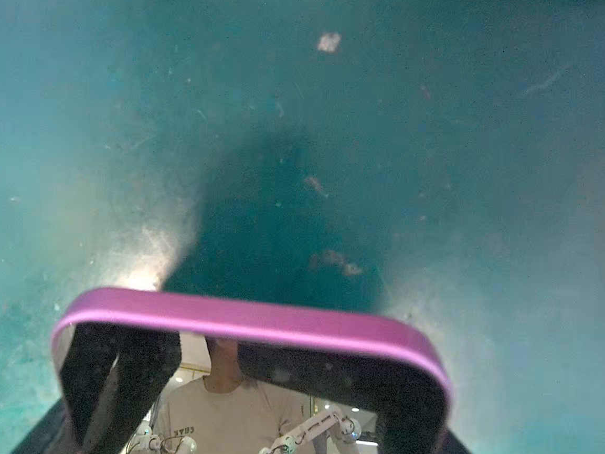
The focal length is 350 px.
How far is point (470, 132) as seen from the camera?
11.1 cm

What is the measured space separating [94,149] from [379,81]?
90mm

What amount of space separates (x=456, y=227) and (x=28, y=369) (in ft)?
0.490

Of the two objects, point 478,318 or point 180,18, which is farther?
point 478,318

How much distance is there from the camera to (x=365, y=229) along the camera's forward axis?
114mm

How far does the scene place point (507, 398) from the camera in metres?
0.127

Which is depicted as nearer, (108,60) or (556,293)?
(108,60)

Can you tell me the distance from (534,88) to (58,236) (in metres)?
0.150

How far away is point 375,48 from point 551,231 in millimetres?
69

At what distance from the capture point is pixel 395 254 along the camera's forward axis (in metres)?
0.116

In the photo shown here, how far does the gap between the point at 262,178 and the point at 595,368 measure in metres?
0.108

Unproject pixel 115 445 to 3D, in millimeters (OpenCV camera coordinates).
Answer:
(-42, 46, 77)

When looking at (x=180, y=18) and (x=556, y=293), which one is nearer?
(x=180, y=18)

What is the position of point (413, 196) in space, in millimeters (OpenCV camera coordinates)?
(31, -9, 113)

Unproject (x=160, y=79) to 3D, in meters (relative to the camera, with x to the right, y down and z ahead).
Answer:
(-0.044, -0.043, 0.100)

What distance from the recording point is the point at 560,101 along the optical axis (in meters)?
0.111

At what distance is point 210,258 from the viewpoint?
0.112 meters

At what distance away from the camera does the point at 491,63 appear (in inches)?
4.24

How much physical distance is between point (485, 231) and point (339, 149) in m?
0.047

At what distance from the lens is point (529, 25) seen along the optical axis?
10.7 centimetres

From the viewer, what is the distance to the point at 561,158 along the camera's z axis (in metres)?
0.114
